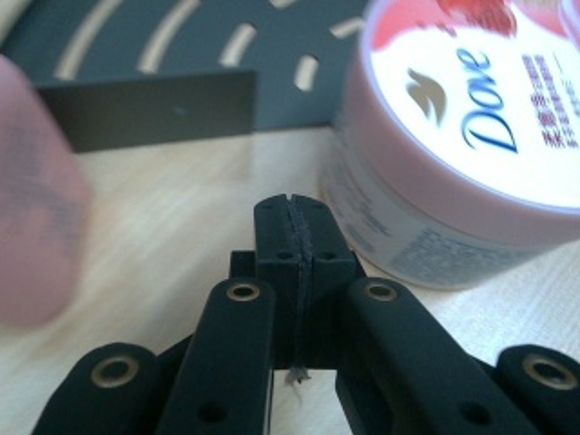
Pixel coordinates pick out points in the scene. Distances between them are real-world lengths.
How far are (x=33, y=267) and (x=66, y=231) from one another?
0.076ft

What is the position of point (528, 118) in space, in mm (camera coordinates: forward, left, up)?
(113, -65, 27)

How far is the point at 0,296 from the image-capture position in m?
0.106

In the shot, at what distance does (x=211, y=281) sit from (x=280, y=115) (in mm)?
88

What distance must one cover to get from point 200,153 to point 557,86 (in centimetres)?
13.1

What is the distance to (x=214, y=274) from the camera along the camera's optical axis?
153mm

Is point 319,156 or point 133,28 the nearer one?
point 319,156

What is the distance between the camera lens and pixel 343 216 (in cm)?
15.4

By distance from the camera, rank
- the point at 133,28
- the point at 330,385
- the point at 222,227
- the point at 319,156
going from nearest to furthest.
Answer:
the point at 330,385, the point at 222,227, the point at 319,156, the point at 133,28

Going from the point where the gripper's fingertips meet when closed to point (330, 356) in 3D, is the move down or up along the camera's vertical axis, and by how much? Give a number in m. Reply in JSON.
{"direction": "down", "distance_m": 0.021}

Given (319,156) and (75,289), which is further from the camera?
(319,156)

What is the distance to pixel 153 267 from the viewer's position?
15.1cm

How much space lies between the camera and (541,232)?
0.365ft

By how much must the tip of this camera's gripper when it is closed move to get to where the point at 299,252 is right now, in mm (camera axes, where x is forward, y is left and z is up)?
(-30, -3, 0)

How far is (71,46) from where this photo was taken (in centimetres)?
19.8

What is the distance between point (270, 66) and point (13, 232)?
0.485 feet

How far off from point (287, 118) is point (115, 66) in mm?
94

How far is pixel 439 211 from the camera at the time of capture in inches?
4.51

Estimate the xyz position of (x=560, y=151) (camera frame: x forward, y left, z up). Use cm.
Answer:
(11.0, -7.1, 1.7)

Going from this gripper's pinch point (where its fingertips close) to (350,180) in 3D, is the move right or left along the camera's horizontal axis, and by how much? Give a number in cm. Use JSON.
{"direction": "right", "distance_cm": 2.2}

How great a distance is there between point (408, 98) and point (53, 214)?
0.118 meters

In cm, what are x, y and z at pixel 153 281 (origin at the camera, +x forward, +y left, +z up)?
(14.8, 5.3, -2.5)

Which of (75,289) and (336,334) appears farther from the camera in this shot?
(75,289)

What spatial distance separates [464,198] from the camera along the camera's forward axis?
10.8 cm

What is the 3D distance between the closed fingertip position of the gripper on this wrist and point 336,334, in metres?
0.038

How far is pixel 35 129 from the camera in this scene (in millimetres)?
114

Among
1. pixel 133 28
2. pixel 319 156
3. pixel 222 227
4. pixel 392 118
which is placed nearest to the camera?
pixel 392 118
